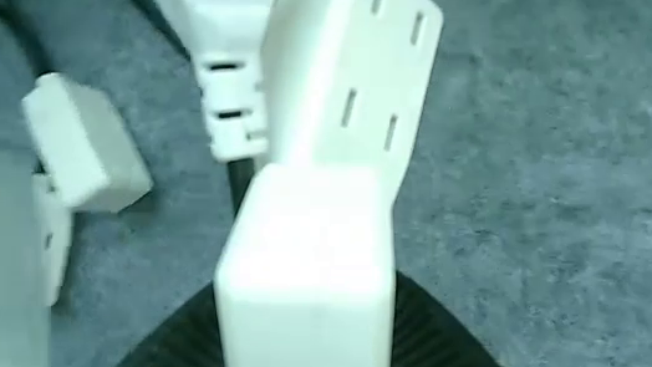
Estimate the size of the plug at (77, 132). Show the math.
Physical size ≈ 5.9 cm
Endpoints: (49, 75), (117, 211)
Size in pixels = √((117 − 49)² + (211 − 75)²) = 152 px
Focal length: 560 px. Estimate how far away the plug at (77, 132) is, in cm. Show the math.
Depth = focal length × physical size ÷ size in pixels = 560 × 5.9 ÷ 152 = 21.7 cm
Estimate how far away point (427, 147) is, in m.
0.203
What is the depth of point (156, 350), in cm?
9.0
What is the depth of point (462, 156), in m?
0.202
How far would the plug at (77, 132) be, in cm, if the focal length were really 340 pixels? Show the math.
Depth = focal length × physical size ÷ size in pixels = 340 × 5.9 ÷ 152 = 13.2 cm
